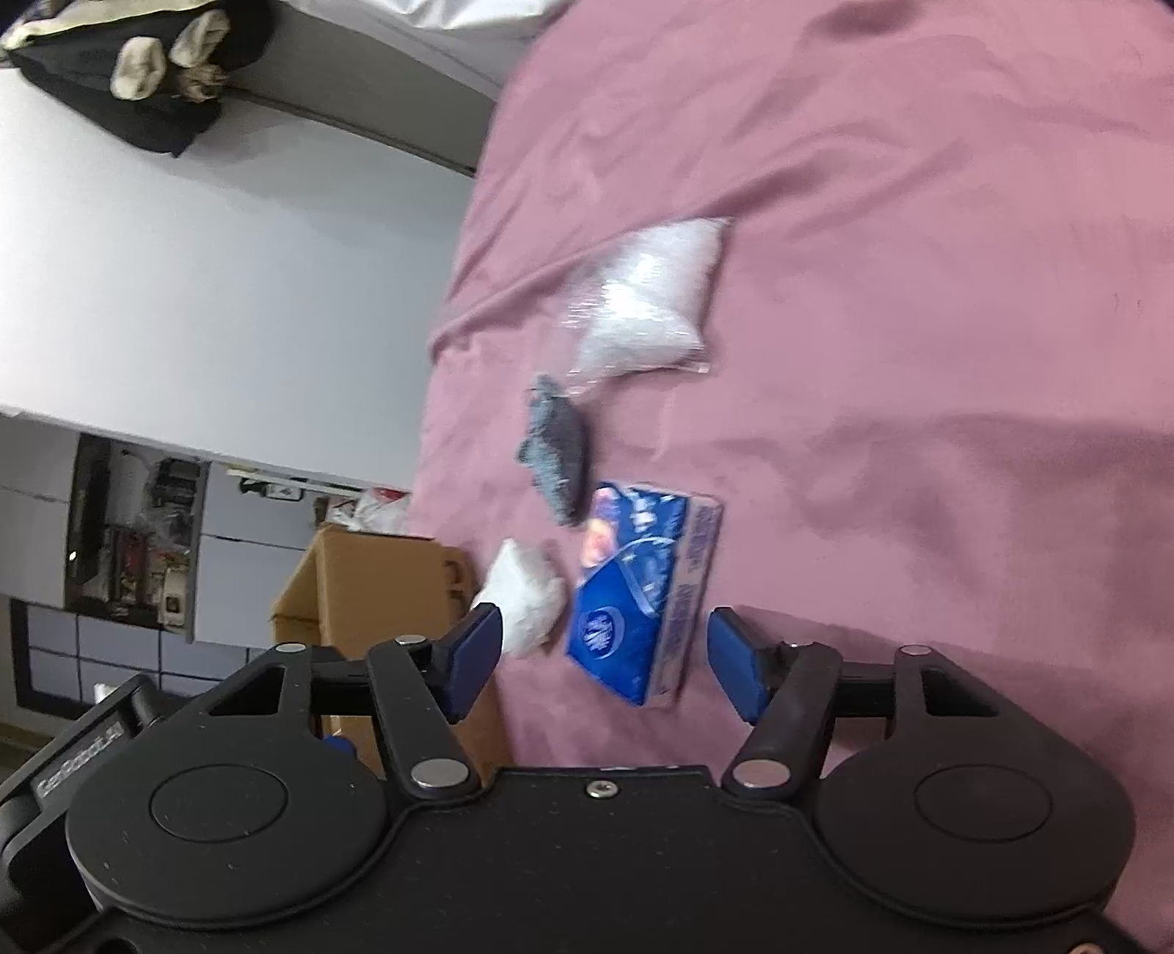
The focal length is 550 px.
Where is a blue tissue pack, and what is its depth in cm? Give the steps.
Pixel: (650, 538)
Edge pixels: (612, 689), (660, 490)
Size in pixels = √((660 - 612)² + (689 - 490)²) = 205 px
Physical size ≈ 6.7 cm
Distance from the camera = focal length · physical size / size in pixels = 550 · 6.7 / 205 = 18.0 cm
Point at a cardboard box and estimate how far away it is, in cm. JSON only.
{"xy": [356, 591], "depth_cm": 25.0}
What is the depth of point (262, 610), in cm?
197.7
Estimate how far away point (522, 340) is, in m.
0.29
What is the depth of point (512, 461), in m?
0.28
